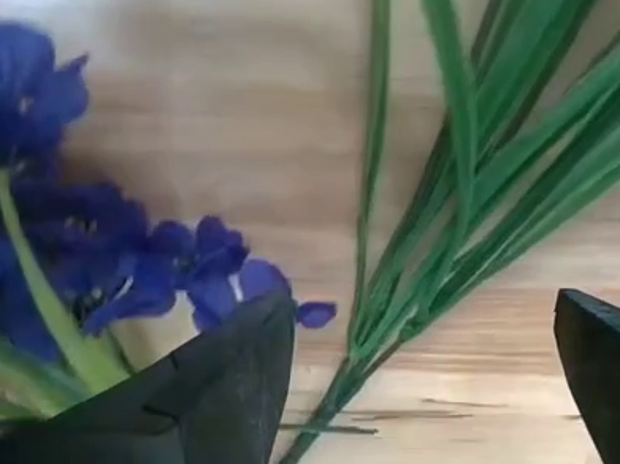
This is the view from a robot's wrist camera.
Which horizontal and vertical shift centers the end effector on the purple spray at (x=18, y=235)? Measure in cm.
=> Left: 8.5 cm, then up: 1.6 cm
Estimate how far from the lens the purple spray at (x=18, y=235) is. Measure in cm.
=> 10.4 cm
